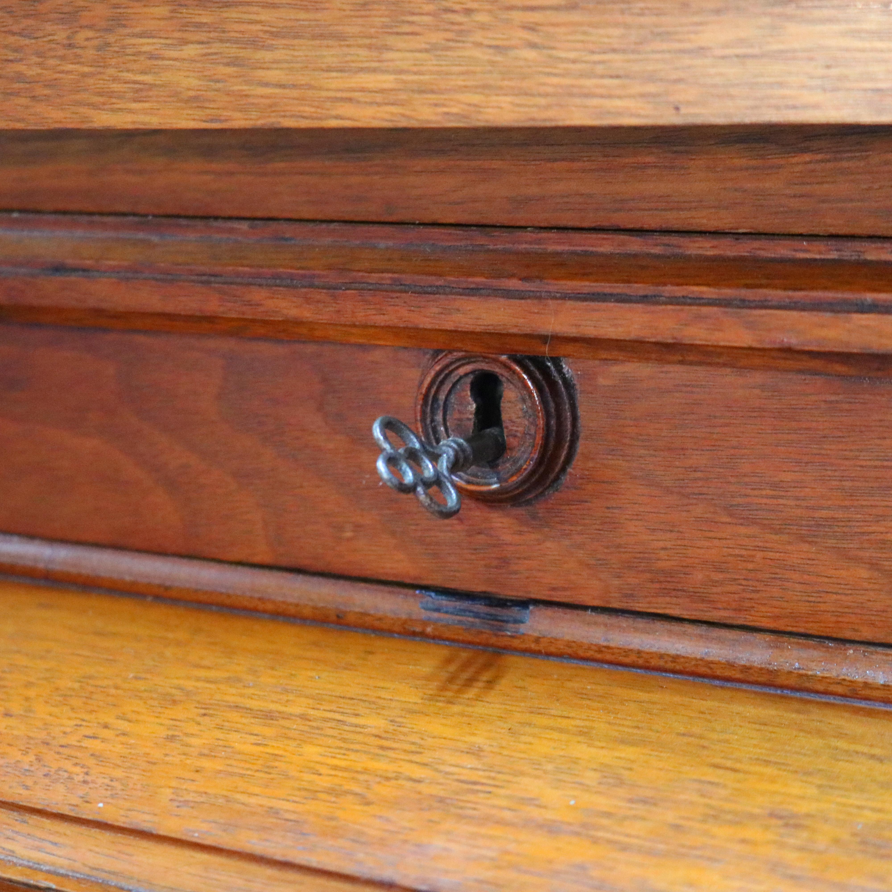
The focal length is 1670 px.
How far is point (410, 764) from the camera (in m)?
0.358
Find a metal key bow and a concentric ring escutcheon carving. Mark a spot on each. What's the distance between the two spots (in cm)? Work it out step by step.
Metal key bow: pixel (432, 462), depth ≈ 36.4 cm
Concentric ring escutcheon carving: pixel (520, 421), depth ≈ 38.1 cm
Offset across the image ≈ 2.2 cm
Depth offset = 38.1 - 36.4 = 1.7 cm
Straight-line distance = √(offset across the image² + depth offset²) = √(2.2² + 1.7²) = 2.8 cm
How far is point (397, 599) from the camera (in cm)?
40.9
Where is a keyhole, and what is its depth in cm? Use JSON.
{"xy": [486, 401], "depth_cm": 38.9}
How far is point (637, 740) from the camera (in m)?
0.362
